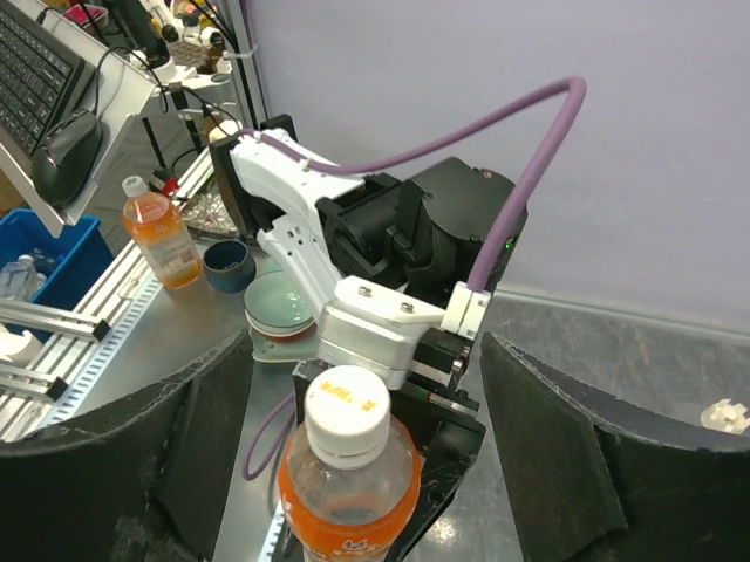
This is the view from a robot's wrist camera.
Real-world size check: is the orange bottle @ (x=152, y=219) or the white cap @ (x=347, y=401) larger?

The orange bottle.

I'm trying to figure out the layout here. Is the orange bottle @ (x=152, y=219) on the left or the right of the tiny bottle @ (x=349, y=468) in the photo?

Left.

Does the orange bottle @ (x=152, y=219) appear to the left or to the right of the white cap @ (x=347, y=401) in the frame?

Left.

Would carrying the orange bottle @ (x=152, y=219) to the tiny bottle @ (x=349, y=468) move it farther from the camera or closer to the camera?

Closer.

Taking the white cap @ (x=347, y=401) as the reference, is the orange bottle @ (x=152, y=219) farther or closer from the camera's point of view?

Farther.

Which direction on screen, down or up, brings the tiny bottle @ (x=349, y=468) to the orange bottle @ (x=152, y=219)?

Up.

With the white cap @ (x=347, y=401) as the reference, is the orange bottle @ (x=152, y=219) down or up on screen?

Up.

